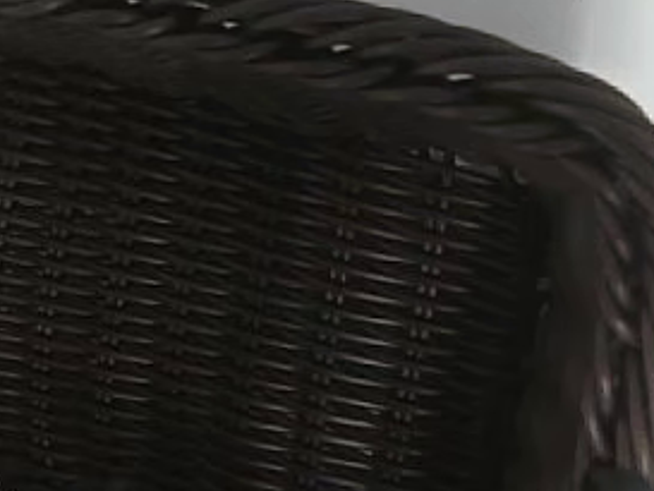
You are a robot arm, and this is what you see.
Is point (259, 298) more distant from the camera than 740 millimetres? no
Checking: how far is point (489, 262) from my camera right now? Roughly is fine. 316 millimetres
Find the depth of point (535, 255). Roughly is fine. 313 millimetres
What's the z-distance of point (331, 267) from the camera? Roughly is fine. 330 millimetres
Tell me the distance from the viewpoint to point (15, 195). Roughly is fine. 358 millimetres
